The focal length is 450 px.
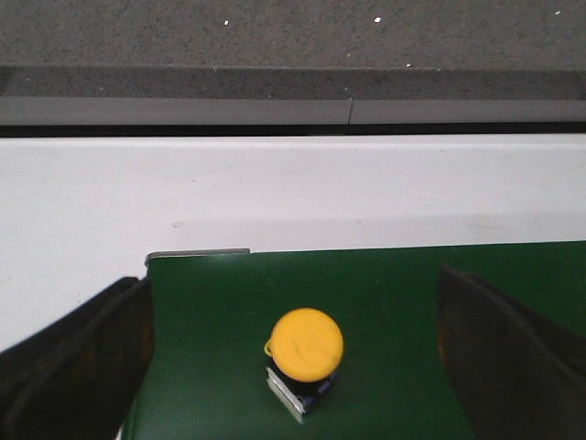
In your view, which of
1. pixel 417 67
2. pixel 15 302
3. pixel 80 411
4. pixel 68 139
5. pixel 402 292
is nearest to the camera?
pixel 80 411

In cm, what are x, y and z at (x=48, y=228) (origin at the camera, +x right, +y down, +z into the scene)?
(-23.5, 2.8, 43.4)

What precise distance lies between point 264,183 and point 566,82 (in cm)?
32.0

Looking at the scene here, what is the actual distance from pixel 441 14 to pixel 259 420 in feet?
1.420

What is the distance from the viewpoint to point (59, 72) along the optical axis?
1.424ft

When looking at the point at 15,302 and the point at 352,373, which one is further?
the point at 15,302

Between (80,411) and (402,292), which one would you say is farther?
(402,292)

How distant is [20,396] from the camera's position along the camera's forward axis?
6.3cm

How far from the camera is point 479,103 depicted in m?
0.489

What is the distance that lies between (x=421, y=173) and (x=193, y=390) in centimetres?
31.7

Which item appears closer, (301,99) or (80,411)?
(80,411)

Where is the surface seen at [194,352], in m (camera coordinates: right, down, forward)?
(-0.067, 0.103, 0.306)

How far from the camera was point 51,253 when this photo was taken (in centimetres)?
41.8

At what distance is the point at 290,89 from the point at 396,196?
0.509 ft

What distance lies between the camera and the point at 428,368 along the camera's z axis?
0.993ft

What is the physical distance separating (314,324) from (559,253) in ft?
0.722

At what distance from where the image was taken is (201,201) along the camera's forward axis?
0.458 metres

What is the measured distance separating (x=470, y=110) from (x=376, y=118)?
0.335 ft

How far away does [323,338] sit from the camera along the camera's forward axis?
0.250 m

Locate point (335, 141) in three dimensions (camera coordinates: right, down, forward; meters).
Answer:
(0.047, -0.066, 0.510)

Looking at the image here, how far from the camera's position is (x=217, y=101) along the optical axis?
47.2 cm

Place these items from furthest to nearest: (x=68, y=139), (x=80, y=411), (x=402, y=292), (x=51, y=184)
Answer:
(x=68, y=139) → (x=51, y=184) → (x=402, y=292) → (x=80, y=411)

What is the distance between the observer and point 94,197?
0.458 metres
